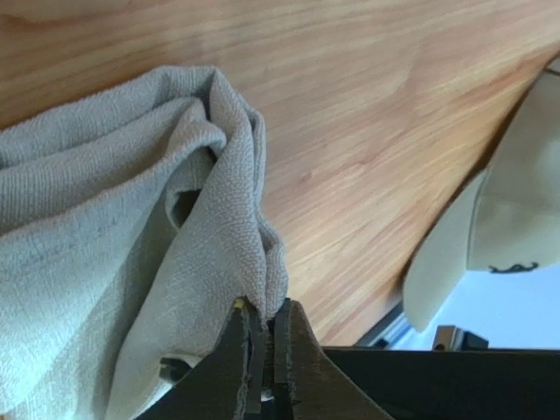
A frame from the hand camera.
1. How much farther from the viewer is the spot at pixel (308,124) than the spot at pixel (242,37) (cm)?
6.3cm.
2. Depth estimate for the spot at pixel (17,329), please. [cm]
14.1cm.
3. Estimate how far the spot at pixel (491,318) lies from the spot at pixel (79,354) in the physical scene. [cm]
68.1cm.
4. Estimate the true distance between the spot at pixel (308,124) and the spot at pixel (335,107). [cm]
1.8cm.
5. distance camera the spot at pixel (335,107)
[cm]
25.3cm.
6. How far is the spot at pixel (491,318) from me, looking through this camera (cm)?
75.8cm.
